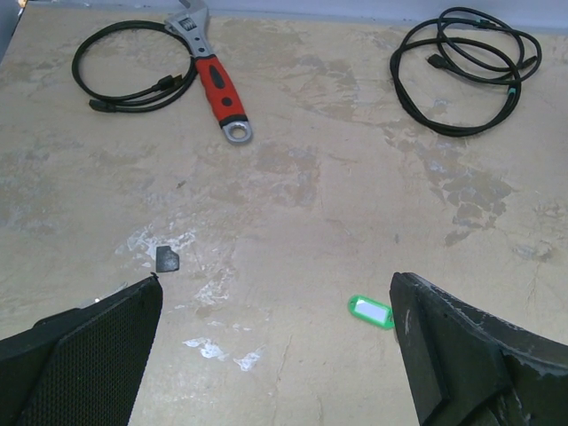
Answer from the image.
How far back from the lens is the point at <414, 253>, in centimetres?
39.4
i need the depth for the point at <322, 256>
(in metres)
0.391
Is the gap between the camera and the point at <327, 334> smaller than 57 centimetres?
Yep.
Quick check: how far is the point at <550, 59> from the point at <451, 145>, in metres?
0.236
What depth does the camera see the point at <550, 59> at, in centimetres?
52.5
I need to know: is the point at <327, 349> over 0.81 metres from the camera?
Nope.
